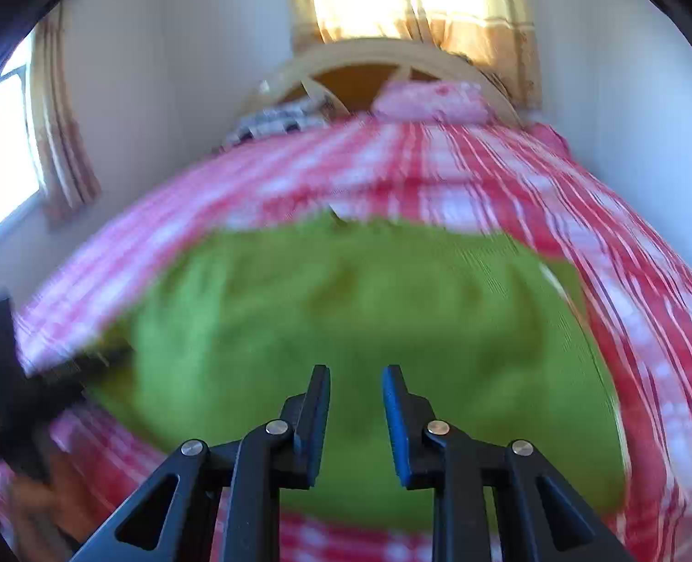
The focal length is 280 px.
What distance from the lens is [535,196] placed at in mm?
342

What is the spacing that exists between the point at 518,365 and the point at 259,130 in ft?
5.291

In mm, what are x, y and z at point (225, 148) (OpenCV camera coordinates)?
(-708, -787, 1421)

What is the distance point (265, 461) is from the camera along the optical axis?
59mm

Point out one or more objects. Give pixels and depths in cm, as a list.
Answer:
- headboard (379,58): 125.4 cm

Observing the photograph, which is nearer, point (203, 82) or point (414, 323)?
point (414, 323)

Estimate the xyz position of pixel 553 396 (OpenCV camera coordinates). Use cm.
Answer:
(11.4, 6.1, 11.4)

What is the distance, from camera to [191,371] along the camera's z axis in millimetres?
169

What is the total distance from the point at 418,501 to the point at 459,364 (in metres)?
0.076

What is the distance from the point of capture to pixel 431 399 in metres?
0.134

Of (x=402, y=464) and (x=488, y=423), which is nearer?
(x=402, y=464)

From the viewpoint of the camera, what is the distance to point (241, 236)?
332 mm

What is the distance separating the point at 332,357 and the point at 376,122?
1.262 metres

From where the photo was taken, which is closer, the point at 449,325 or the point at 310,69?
the point at 449,325

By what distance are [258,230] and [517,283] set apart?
0.994 feet

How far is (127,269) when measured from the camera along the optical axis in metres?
0.372

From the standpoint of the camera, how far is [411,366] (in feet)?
0.479

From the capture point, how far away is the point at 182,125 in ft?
5.763
